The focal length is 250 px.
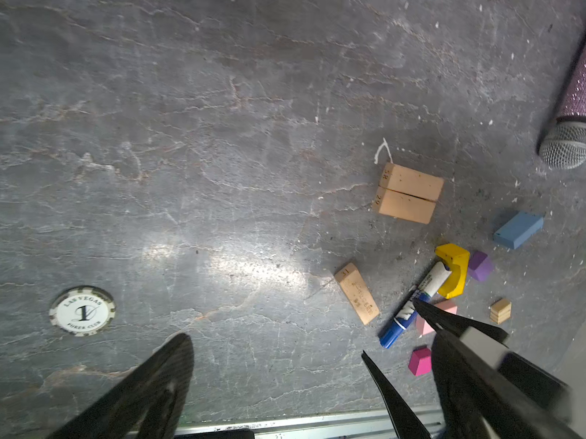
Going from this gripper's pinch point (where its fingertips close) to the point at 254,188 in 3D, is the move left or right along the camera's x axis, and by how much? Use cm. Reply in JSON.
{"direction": "left", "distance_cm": 4.0}

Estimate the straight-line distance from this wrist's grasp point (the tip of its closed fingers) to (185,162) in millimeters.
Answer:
163

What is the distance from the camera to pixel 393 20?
206 mm

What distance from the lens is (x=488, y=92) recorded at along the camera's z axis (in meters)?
0.260

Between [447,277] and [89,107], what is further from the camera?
[447,277]

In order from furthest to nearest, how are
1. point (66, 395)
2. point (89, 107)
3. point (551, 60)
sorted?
point (551, 60) > point (66, 395) > point (89, 107)

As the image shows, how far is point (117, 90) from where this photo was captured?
0.173 meters

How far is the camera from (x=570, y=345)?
568 mm

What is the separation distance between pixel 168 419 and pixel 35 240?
0.180 m

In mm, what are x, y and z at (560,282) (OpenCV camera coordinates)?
(542, 120, 457)

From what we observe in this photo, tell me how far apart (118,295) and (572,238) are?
0.699m

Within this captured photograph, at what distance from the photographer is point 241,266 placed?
240 mm

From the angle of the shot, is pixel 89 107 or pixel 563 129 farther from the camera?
pixel 563 129

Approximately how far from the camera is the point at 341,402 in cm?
35.0

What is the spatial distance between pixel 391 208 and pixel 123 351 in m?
0.279

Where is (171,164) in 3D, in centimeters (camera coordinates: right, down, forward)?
(-9.2, -4.0, 19.6)

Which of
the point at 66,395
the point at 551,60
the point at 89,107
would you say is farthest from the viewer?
the point at 551,60

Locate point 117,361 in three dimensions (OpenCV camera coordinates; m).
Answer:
(-0.153, 0.116, 0.236)

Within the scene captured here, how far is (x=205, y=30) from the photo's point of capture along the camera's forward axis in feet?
0.572

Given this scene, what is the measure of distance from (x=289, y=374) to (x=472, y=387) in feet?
0.890

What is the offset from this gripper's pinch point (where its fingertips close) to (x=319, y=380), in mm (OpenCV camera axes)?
(28, 146, 227)

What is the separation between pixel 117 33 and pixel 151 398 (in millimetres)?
196

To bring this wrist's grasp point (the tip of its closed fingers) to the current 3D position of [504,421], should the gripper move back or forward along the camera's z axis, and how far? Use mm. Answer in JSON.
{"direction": "back", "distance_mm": 38}

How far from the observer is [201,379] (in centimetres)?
26.8

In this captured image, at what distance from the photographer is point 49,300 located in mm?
205

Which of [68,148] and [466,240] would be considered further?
[466,240]

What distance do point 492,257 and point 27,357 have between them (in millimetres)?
536
